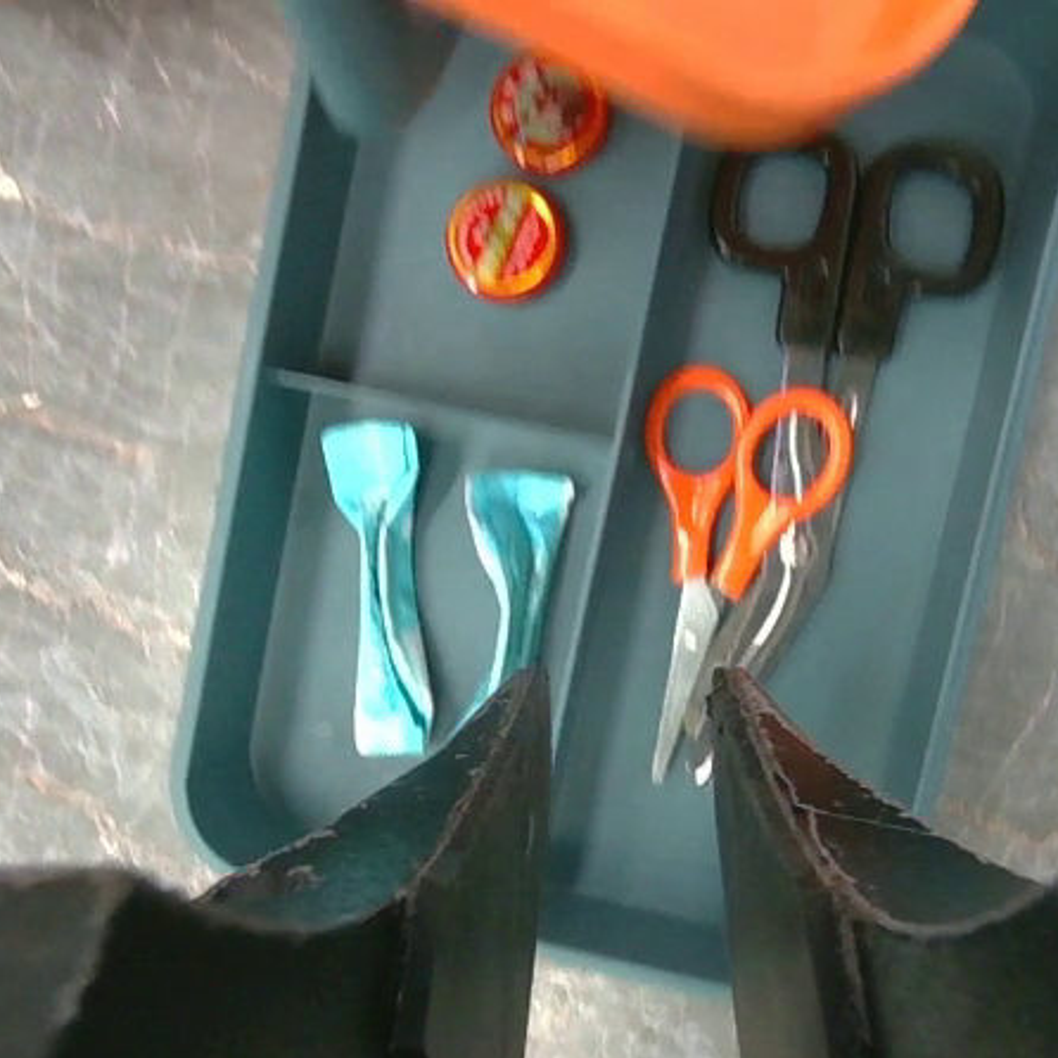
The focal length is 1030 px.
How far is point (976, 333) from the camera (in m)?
0.225
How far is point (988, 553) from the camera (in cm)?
20.2
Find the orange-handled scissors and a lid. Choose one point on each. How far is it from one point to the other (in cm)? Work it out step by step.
Orange-handled scissors: pixel (767, 511), depth ≈ 22.3 cm
Lid: pixel (501, 236), depth ≈ 22.2 cm
Difference in the image plane ≈ 8.3 cm
Depth difference = 22.3 - 22.2 = 0.1 cm
Distance = sqrt(difference in the image plane^2 + depth difference^2) = sqrt(8.3^2 + 0.1^2) = 8.3 cm
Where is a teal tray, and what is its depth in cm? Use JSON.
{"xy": [515, 380], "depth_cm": 23.2}
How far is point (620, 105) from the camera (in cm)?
22.6
